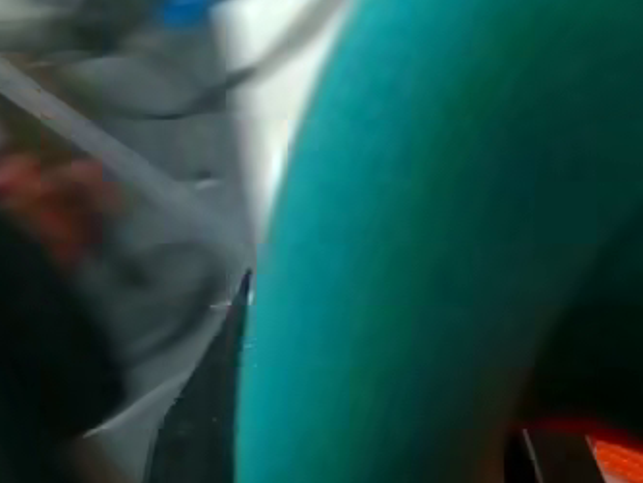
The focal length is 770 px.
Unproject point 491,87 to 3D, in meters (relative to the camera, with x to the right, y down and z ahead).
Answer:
(0.012, -0.011, 0.055)

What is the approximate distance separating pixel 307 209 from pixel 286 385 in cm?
1.4

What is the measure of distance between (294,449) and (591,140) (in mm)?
33

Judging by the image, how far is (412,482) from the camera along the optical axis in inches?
2.47

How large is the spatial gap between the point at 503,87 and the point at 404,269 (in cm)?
1.5

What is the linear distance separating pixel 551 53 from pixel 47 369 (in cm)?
88.7

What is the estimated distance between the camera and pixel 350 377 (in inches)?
2.32

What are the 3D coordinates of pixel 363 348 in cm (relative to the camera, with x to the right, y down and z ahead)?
(0.3, 0.8, 5.9)

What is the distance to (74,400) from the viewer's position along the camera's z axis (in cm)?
87.8

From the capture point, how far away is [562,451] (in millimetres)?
77

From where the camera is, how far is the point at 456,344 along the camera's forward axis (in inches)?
2.43

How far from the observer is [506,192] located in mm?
58

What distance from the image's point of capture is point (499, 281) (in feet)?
0.201

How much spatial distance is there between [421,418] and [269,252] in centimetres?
1.8

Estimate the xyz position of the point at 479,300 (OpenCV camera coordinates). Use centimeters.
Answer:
(1.2, 0.5, 6.1)

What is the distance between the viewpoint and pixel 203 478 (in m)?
0.072

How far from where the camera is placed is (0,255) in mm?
847

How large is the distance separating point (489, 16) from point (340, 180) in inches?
0.62
